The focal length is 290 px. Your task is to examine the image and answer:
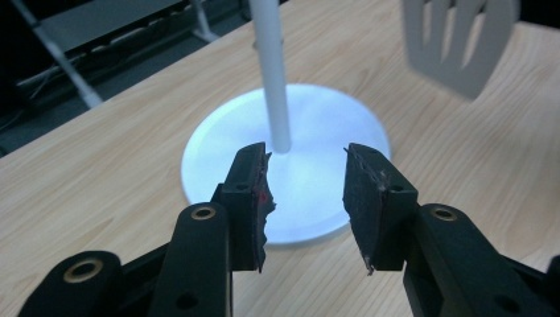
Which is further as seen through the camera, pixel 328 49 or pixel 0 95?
pixel 0 95

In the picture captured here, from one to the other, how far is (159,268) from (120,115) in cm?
37.1

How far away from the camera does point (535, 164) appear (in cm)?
26.1

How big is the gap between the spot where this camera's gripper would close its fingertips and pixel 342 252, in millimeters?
139

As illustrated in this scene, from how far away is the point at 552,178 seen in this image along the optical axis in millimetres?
249

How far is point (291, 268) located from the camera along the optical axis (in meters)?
0.23

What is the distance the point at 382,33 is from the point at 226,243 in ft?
1.52

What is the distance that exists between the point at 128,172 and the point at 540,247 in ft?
1.24

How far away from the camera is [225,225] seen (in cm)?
6.7

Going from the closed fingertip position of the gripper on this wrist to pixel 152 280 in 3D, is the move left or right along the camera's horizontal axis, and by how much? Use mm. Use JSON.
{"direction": "left", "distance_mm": 39}

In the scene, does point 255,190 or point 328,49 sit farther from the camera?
point 328,49

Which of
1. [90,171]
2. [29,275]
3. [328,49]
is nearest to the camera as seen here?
[29,275]

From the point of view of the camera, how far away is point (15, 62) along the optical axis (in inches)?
64.12

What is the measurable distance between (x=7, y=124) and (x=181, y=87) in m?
1.62

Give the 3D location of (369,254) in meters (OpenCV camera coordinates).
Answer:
(0.026, 0.028, 0.084)

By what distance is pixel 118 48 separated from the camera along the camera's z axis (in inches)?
72.60

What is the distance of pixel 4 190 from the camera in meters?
0.31

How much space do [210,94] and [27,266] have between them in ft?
0.86

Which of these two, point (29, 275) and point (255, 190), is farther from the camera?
point (29, 275)

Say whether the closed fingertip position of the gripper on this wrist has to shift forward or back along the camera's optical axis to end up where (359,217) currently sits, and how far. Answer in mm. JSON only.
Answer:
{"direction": "back", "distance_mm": 22}

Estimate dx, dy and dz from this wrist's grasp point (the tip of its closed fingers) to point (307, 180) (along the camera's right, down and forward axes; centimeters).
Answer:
(1.5, 1.2, 15.2)

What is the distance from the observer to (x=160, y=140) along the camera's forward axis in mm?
338

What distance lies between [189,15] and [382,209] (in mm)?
2318

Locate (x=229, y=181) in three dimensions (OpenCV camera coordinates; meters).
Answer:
(-0.015, 0.006, 0.082)

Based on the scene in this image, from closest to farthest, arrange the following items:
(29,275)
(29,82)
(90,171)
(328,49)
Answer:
(29,275) < (90,171) < (328,49) < (29,82)

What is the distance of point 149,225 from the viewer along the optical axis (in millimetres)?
265

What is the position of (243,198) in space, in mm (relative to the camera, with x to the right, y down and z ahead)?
(-10, 11, 76)
